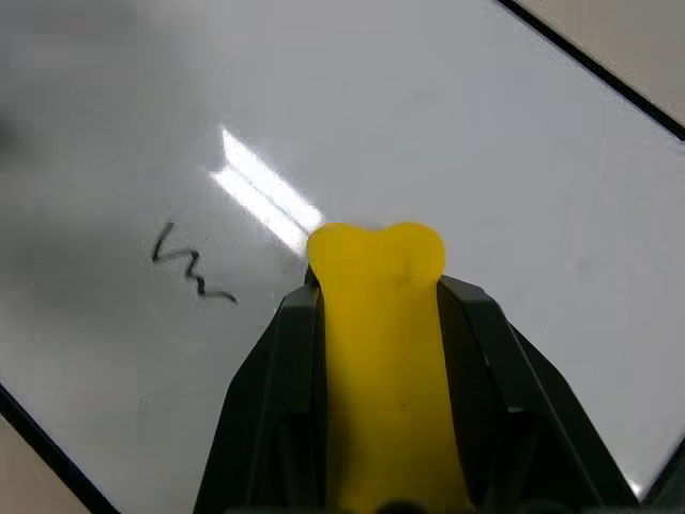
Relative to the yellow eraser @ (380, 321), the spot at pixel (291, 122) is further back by 0.037 metres.
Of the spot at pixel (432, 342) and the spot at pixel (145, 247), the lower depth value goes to the spot at pixel (432, 342).
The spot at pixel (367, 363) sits 0.090 metres from the camera.
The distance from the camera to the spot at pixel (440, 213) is 0.130 metres.
